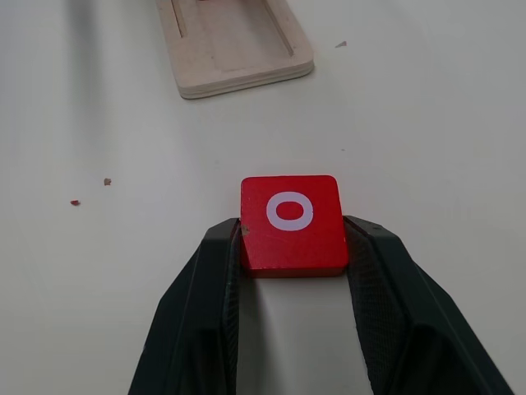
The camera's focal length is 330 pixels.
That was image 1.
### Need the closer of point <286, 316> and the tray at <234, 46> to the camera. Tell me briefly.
Point <286, 316> is closer.

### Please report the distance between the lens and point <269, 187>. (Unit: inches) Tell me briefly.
The camera is 3.9 in from point <269, 187>.

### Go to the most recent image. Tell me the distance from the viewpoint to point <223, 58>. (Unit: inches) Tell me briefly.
5.7 in from the camera.

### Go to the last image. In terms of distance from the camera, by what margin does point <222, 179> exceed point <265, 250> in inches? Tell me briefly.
1.1 in.

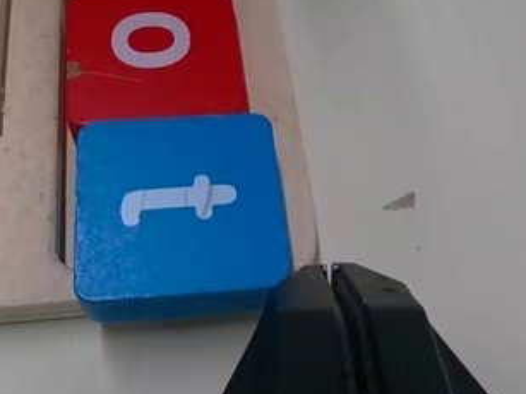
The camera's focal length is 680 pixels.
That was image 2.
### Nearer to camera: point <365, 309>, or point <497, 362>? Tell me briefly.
The closer one is point <365, 309>.

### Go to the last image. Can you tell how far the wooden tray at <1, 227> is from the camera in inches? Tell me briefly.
Roughly 4.1 in from the viewpoint.

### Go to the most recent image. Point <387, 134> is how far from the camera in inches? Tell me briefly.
Roughly 5.0 in.

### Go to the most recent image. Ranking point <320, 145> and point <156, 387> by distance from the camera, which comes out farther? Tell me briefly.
point <320, 145>

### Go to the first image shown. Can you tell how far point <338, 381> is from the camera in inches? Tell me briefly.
Estimated at 3.4 in.

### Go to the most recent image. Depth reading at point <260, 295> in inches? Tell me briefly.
I'd estimate 3.6 in.

